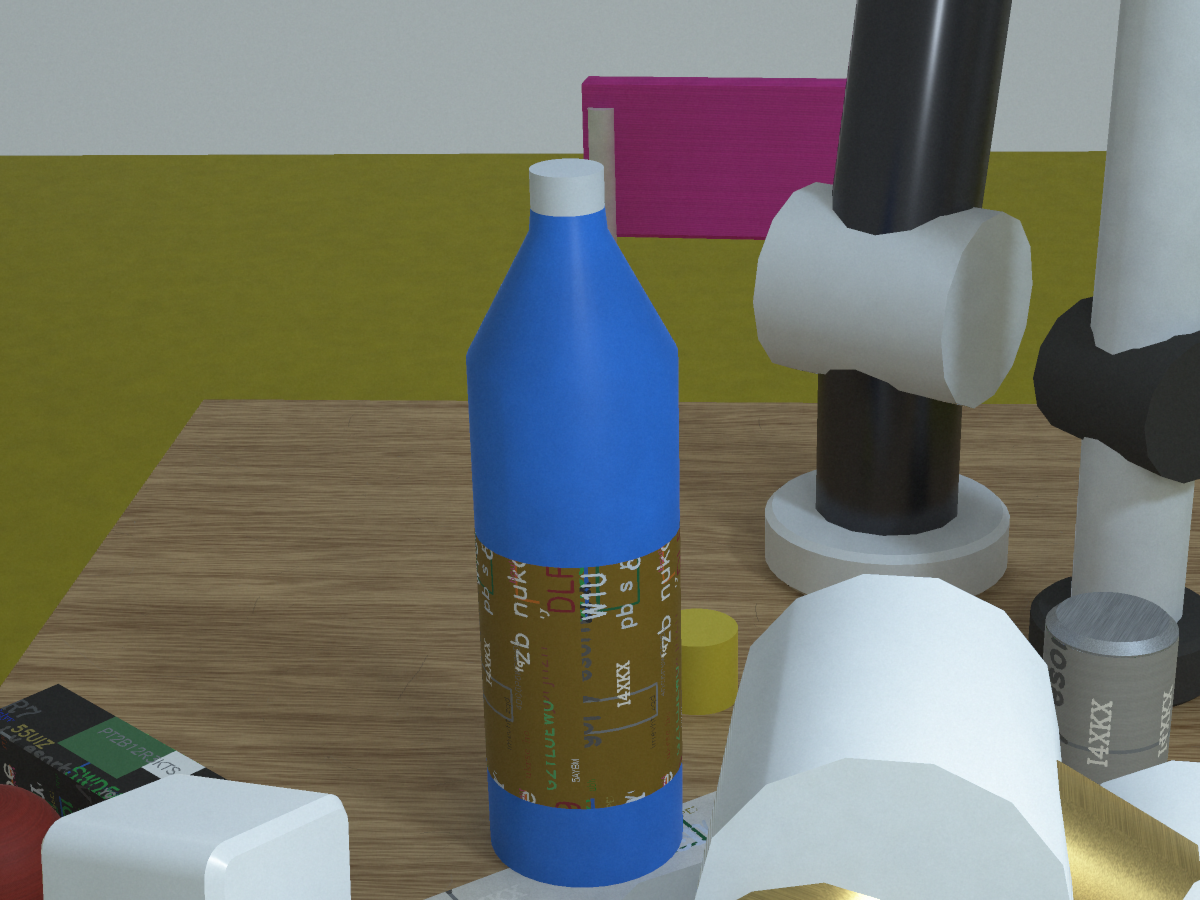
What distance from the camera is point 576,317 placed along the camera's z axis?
816 millimetres

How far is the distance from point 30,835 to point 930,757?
0.521m

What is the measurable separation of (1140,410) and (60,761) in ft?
1.717

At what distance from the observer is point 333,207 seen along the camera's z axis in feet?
16.053

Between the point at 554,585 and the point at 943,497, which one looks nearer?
the point at 554,585

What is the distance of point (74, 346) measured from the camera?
4.009m

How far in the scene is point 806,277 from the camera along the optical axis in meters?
1.108

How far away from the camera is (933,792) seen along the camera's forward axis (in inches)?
17.53

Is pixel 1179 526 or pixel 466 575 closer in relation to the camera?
pixel 1179 526

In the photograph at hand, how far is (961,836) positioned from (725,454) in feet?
2.984

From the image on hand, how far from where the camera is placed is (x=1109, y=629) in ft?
2.713

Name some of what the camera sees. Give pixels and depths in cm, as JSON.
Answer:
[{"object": "cylinder", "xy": [708, 661], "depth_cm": 102.8}]

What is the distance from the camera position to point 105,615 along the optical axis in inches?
45.59

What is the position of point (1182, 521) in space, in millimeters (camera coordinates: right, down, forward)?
(288, 35, 1018)

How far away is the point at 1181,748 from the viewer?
3.274ft

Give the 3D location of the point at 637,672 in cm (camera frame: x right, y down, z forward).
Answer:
(1.6, 9.4, 86.9)

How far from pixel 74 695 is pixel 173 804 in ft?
1.597

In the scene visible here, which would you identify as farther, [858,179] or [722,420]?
[722,420]
